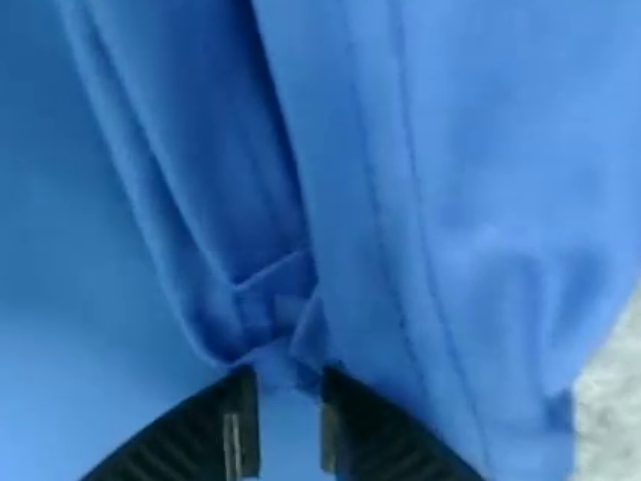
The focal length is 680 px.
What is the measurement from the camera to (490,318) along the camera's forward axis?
11.6 centimetres

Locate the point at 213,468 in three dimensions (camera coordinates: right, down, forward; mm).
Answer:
(-17, 37, 110)

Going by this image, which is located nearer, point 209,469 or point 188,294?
point 209,469

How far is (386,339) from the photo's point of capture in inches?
4.77

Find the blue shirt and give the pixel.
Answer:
[451, 141]

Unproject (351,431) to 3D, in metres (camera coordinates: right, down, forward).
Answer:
(0.005, 0.032, 0.111)

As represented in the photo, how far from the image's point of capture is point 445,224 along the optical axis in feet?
0.36

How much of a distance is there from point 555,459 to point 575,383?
1.6 centimetres

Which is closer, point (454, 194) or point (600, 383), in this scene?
point (454, 194)

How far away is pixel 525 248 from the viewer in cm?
11.2

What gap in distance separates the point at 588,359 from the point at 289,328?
0.187 ft

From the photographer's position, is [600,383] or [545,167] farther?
[600,383]

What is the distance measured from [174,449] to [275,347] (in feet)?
0.10

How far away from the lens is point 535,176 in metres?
0.11

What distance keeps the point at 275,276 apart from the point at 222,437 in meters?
0.03

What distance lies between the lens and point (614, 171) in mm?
109

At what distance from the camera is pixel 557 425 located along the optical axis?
129mm

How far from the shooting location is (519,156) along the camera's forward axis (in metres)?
0.11
